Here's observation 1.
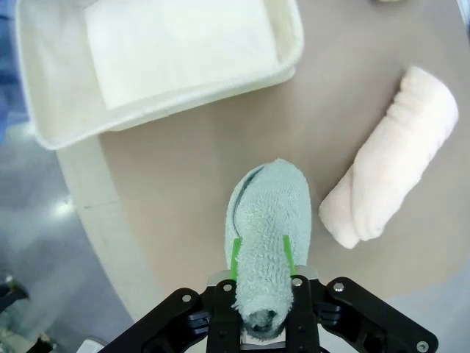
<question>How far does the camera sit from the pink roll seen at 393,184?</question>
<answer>Depth: 255 millimeters.</answer>
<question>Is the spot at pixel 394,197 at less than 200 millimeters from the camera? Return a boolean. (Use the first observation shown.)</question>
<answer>False</answer>
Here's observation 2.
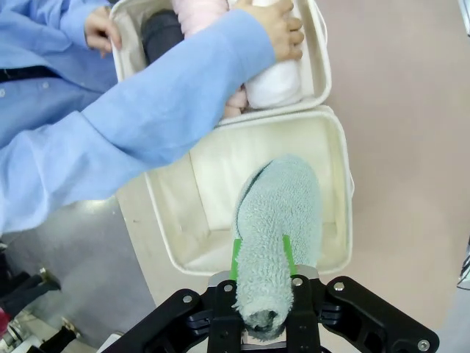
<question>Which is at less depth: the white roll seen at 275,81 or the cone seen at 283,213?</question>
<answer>Going with the cone.</answer>
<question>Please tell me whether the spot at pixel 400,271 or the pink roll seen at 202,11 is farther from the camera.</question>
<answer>The spot at pixel 400,271 lies farther out.</answer>
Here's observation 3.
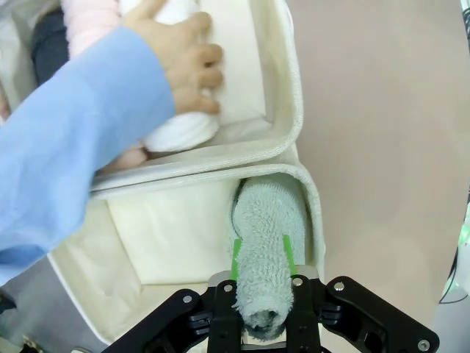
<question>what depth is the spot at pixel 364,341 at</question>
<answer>That's 83 millimeters.</answer>
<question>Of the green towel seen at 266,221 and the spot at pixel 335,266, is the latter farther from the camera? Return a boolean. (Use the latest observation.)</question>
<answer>True</answer>
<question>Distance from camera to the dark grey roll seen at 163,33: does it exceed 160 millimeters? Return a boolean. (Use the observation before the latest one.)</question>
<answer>True</answer>
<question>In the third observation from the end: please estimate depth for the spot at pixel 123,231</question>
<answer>The spot at pixel 123,231 sits about 1507 millimeters away.</answer>
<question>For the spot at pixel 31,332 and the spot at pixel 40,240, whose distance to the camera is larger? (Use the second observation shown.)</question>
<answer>The spot at pixel 31,332 is the farther one.</answer>
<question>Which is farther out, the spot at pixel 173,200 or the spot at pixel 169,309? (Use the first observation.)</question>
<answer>My answer is the spot at pixel 173,200.</answer>
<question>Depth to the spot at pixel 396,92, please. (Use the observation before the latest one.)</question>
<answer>That's 369 millimeters.</answer>
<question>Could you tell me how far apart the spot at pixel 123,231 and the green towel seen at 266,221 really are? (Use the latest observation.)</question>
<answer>About 292 millimeters.</answer>
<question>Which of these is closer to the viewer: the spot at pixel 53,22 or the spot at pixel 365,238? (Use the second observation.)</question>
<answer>The spot at pixel 53,22 is in front.</answer>
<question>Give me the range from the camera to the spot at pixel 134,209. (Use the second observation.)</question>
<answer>1739 millimeters from the camera.</answer>
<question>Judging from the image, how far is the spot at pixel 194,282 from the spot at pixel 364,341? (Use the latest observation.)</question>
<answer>Somewhere around 343 millimeters.</answer>
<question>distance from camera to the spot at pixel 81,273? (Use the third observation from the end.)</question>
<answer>Close to 1758 millimeters.</answer>
